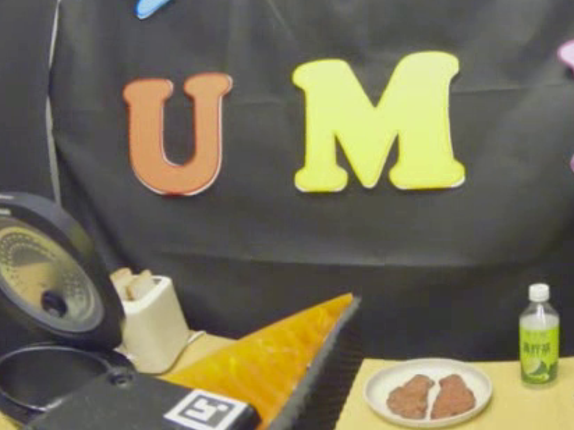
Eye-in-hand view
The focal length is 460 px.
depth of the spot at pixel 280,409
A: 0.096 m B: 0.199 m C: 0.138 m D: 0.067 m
A
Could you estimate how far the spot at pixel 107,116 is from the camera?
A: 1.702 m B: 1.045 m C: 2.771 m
B
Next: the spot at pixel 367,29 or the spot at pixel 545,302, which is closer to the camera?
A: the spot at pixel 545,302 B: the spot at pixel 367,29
A
